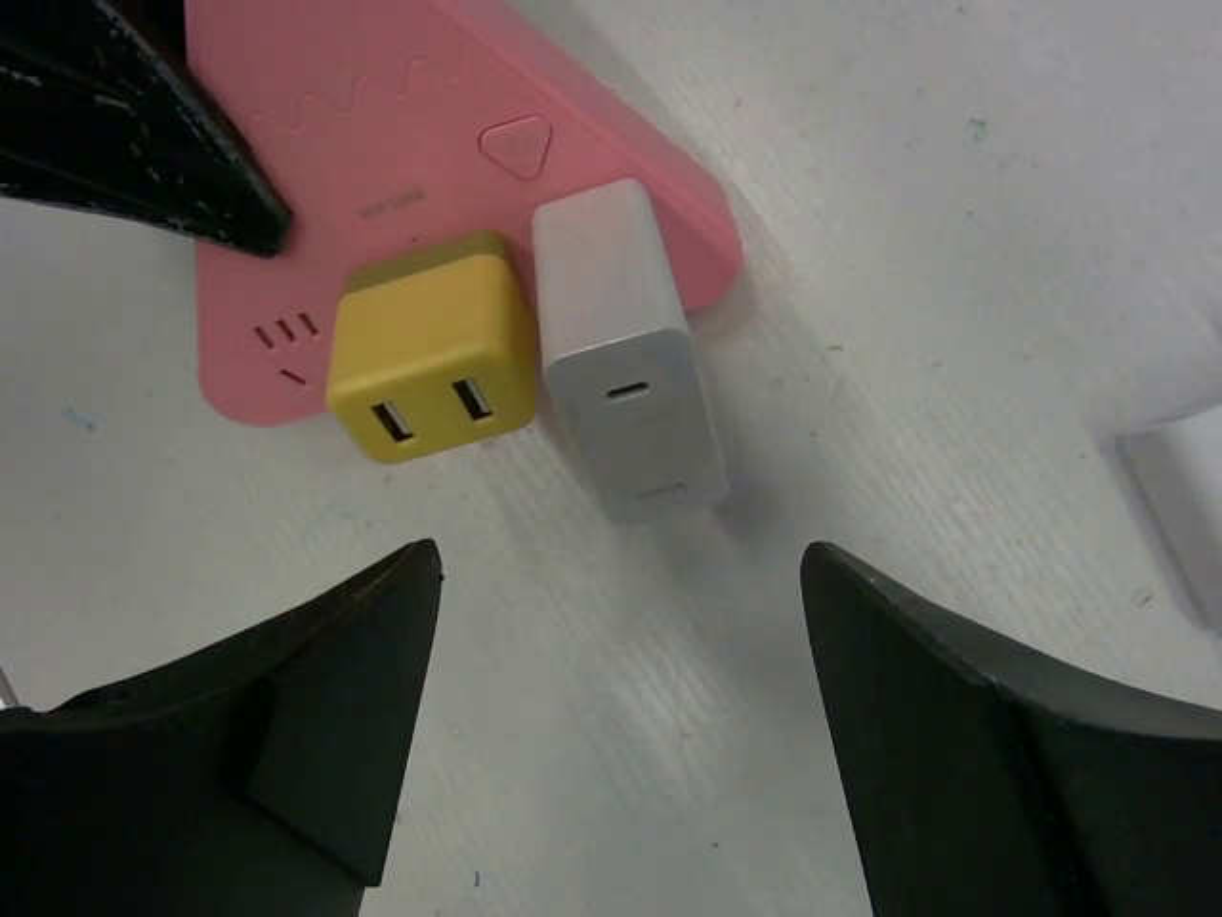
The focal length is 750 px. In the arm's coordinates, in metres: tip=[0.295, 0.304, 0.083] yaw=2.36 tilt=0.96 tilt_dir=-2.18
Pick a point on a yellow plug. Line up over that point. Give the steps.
Yellow plug: at (434, 352)
Where the gripper would land: (680, 546)
Offset right in the image ≈ -0.035 m
Offset up in the image ≈ 0.041 m
Image right, in the arm's axes = (cos(yaw), sin(yaw)) = (cos(2.36), sin(2.36)) = (-0.710, 0.704)
Image up, in the arm's axes = (-sin(yaw), cos(yaw)) = (-0.704, -0.710)
Move = offset right · image right + offset up · image up = -0.035 · (-0.710, 0.704) + 0.041 · (-0.704, -0.710) = (-0.004, -0.054) m
Goal = tip + move = (0.295, 0.304) + (-0.004, -0.054) = (0.291, 0.250) m
Distance to move = √((-0.004)² + (-0.054)²) = 0.054 m
Lined up before moving (within 0.02 m)? 0.054 ≥ 0.02, so no
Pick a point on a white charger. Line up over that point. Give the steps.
White charger: at (621, 373)
Where the gripper would land: (680, 546)
Offset right in the image ≈ 0.004 m
Offset up in the image ≈ 0.035 m
Image right, in the arm's axes = (cos(yaw), sin(yaw)) = (cos(2.36), sin(2.36)) = (-0.710, 0.704)
Image up, in the arm's axes = (-sin(yaw), cos(yaw)) = (-0.704, -0.710)
Move = offset right · image right + offset up · image up = 0.004 · (-0.710, 0.704) + 0.035 · (-0.704, -0.710) = (-0.027, -0.022) m
Goal = tip + move = (0.295, 0.304) + (-0.027, -0.022) = (0.268, 0.282) m
Distance to move = √((-0.027)² + (-0.022)²) = 0.035 m
Lined up before moving (within 0.02 m)? 0.035 ≥ 0.02, so no
